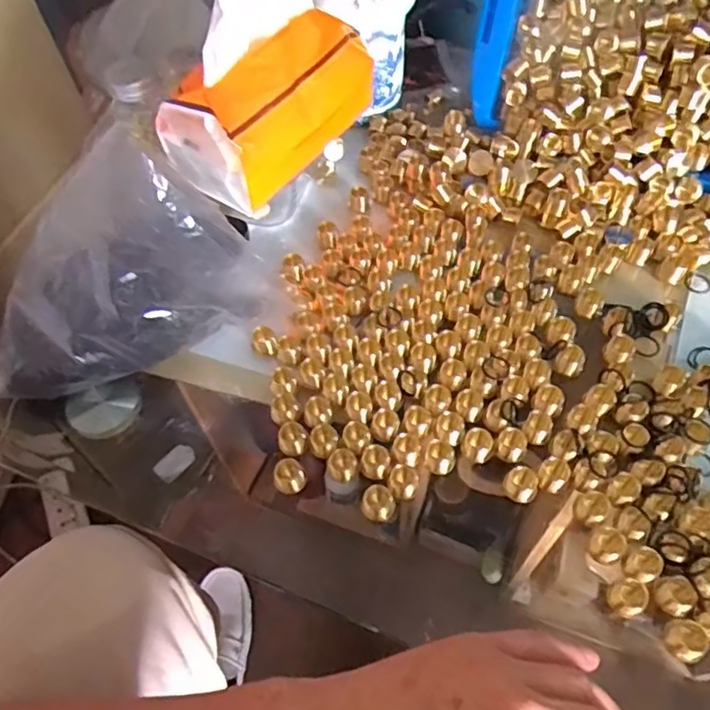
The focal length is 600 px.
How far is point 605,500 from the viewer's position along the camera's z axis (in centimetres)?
37.7

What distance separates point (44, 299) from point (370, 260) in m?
0.240

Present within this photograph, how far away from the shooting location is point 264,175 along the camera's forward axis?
425mm

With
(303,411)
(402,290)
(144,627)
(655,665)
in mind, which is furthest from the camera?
(655,665)

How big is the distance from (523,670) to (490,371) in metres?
0.204

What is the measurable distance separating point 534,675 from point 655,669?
2.018 feet

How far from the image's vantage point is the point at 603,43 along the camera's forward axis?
0.510 metres

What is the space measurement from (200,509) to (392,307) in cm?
57.7

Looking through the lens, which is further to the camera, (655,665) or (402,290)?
(655,665)

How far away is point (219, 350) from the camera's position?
1.503 feet

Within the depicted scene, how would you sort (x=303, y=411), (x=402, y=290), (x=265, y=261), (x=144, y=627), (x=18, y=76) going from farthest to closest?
(x=18, y=76) → (x=265, y=261) → (x=402, y=290) → (x=303, y=411) → (x=144, y=627)

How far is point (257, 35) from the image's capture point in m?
0.415

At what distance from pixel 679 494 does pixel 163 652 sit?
0.331m

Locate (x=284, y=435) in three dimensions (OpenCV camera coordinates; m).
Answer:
(-0.048, 0.055, 0.411)

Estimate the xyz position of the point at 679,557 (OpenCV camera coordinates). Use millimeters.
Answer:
(191, 119, 354)

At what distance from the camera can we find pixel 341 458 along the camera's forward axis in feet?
1.298

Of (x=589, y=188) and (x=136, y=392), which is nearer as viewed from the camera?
(x=136, y=392)

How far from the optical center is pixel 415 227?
507 millimetres

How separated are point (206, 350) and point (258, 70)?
198mm

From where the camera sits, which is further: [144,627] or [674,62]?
[674,62]

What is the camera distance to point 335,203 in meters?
0.556

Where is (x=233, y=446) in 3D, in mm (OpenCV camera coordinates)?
(-176, 133, 869)

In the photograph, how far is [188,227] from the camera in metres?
0.332
